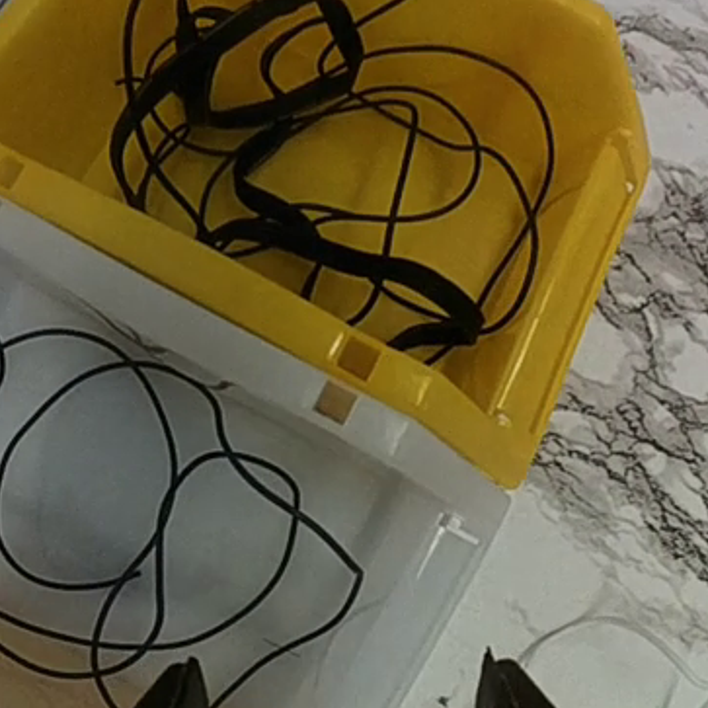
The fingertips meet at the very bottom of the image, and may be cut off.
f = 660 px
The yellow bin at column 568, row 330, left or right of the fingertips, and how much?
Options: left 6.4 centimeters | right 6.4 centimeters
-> right 6.4 centimeters
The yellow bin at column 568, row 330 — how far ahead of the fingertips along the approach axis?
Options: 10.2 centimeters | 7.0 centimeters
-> 10.2 centimeters
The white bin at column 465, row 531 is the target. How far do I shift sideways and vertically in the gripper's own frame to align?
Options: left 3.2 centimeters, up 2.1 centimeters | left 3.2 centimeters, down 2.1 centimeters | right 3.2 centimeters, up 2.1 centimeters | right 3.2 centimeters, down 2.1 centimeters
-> right 3.2 centimeters, down 2.1 centimeters
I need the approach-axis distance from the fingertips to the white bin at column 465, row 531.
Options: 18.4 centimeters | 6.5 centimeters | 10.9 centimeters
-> 6.5 centimeters
